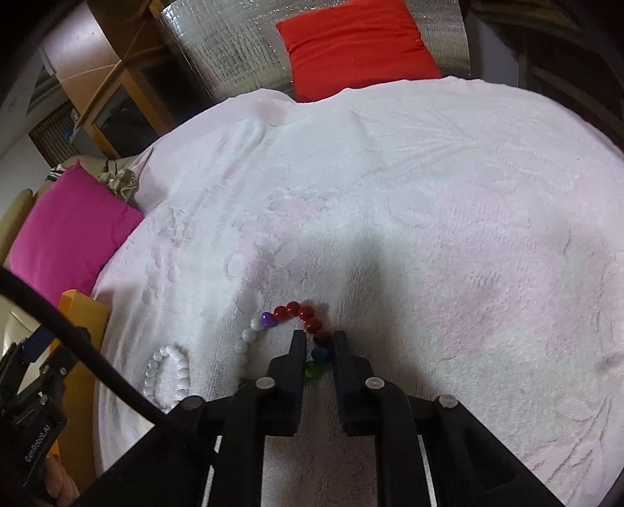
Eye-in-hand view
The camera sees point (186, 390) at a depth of 144 millimeters.
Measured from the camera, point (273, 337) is 141 millimeters away.
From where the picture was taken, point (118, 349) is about 197 millimeters away.
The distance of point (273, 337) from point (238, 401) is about 73 millimeters.
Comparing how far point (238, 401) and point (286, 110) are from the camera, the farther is point (286, 110).
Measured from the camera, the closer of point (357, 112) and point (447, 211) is point (447, 211).
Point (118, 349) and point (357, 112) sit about 448 millimeters from each other.
